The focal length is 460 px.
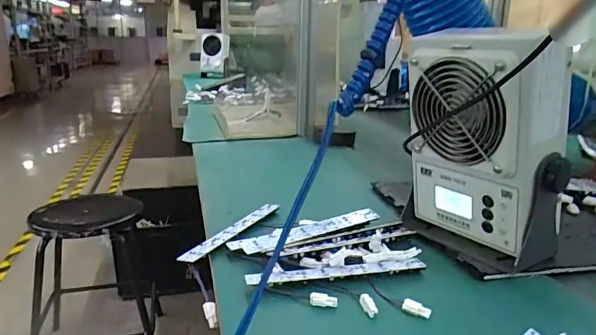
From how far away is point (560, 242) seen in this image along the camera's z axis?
57.8cm

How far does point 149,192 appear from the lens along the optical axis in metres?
2.424

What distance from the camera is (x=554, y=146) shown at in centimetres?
49.3

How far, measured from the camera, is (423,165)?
582 mm

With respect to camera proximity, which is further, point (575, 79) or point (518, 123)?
point (575, 79)

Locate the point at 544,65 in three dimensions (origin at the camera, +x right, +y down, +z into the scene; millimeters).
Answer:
(240, -100, 446)

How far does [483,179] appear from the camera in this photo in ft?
1.675

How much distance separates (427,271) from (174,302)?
160.5cm

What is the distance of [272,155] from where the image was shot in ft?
3.921

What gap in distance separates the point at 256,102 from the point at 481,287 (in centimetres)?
144.3

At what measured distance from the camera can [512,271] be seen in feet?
1.648

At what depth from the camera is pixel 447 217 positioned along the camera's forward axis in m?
0.591

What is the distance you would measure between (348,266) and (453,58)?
0.263 m

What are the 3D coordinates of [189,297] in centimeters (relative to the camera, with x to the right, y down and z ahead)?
(-45.3, 54.4, 191.8)

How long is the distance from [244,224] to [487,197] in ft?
1.002

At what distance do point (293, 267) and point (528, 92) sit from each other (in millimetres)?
295

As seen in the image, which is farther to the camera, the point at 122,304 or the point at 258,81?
the point at 258,81

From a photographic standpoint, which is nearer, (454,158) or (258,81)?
(454,158)

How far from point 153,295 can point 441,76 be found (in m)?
1.640

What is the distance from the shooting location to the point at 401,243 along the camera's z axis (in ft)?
1.852

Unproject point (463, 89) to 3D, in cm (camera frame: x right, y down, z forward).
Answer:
(18.7, -8.9, 51.8)

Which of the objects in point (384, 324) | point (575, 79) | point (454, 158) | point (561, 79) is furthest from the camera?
point (575, 79)

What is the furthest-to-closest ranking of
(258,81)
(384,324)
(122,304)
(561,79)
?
(258,81) > (122,304) > (561,79) > (384,324)
